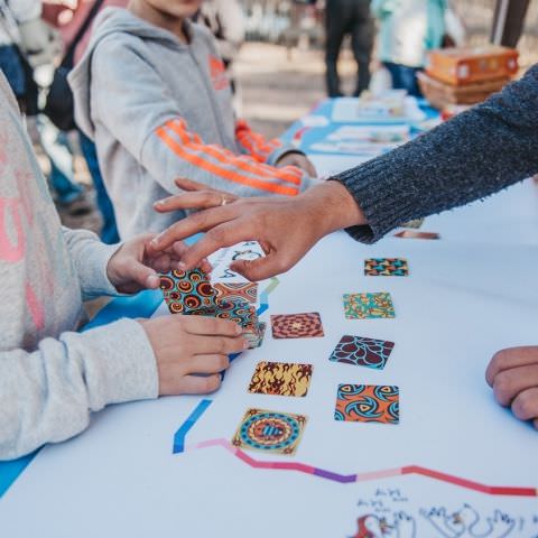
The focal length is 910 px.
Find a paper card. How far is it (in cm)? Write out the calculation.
Pixel: (269, 432)
Endpoints: (235, 433), (304, 428)
Span in the image = sqrt((304 - 235)^2 + (433 - 428)^2) = 69 px
True span ≈ 6.0 cm
Depth = focal length * true span / span in the image = 910 * 6.0 / 69 = 79.1 cm
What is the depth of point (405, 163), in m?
0.93
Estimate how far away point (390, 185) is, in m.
0.93
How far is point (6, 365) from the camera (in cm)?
79.4
